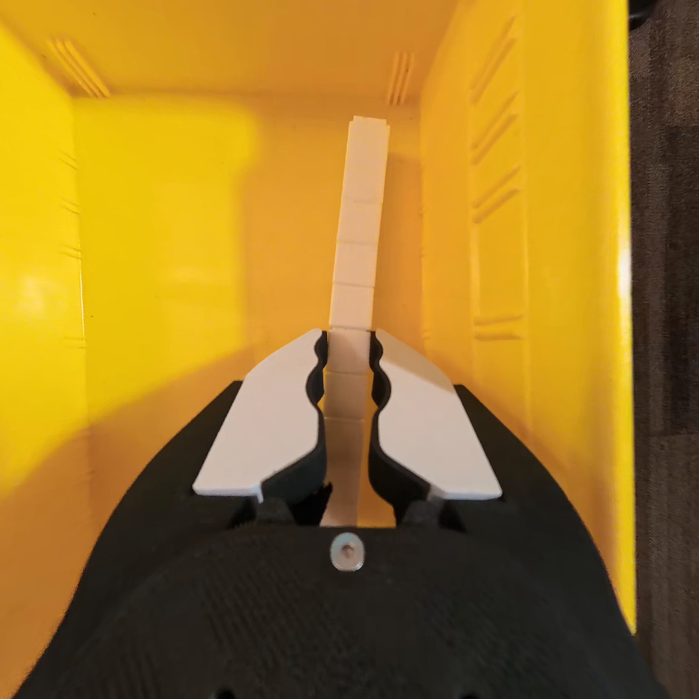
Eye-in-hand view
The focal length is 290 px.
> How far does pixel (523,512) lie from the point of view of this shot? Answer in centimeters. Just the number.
6.1
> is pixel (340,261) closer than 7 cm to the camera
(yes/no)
No
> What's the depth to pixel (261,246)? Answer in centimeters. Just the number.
16.1
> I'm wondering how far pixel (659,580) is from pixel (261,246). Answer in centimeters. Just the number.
155.7
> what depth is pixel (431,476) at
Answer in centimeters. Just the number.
6.8
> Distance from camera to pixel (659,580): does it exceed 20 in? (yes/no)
Yes
